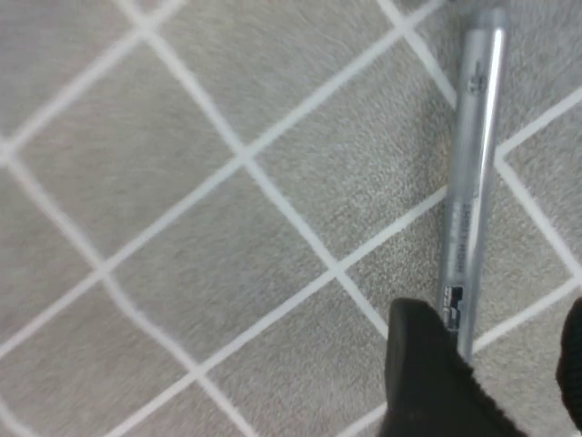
Input: Please tell me the depth of the surface at <513, 324> as seen from the camera.
Output: Looking through the camera, the surface at <513, 324> is about 0.142 m away.
Input: Is the surface at <344, 383> less than 0.06 m away from where the picture was taken? Return a boolean.
Output: False
Input: What distance is there between the surface at <344, 383> and the surface at <113, 83>?
Output: Going straight from the surface at <344, 383> to the surface at <113, 83> covers 0.098 m.
Input: Please report the distance between the lens and the surface at <239, 418>.
Output: In this image, the depth of the surface at <239, 418> is roughly 0.152 m.
Input: Tell me the distance from the camera to the surface at <305, 404>.
Output: The surface at <305, 404> lies at roughly 0.150 m from the camera.
Input: Give the depth of the surface at <555, 378> relative to the camera.
Output: The camera is separated from the surface at <555, 378> by 0.144 m.
